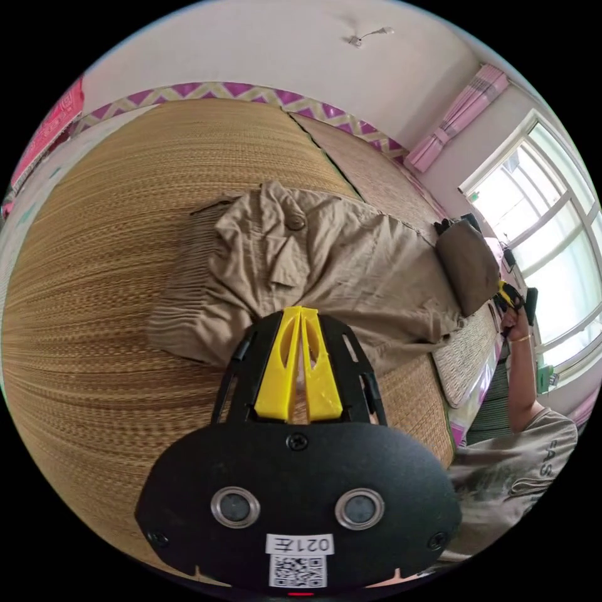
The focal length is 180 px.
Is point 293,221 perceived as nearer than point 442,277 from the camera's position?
Yes

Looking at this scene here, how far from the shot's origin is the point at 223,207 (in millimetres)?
310

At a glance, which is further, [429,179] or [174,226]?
[429,179]

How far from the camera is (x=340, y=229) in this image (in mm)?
406

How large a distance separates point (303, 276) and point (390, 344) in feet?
0.79

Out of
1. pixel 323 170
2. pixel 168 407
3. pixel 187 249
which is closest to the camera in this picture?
pixel 168 407

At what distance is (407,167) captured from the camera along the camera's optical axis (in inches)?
85.19

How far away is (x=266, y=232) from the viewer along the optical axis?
32.8 cm

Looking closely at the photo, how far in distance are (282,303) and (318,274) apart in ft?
0.31

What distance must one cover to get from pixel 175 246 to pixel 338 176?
0.72m

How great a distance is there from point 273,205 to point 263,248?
110 millimetres

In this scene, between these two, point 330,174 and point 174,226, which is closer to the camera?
point 174,226

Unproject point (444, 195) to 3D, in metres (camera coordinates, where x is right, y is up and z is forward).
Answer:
(2.145, 1.687, 1.825)

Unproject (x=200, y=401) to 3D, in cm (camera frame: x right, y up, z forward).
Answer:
(-15.2, -13.9, 21.3)

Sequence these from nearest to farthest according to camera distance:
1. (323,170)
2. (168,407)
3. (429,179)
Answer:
(168,407) < (323,170) < (429,179)

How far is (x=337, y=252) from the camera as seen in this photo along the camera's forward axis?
0.37m

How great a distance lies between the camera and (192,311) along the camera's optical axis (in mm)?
227

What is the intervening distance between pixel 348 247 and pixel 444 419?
2.076ft

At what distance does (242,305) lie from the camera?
0.854 feet

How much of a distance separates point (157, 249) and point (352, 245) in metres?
0.41

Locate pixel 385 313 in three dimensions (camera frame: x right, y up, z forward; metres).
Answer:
(0.179, -0.015, 0.361)

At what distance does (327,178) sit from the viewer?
23.08 inches

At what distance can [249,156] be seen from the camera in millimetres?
463
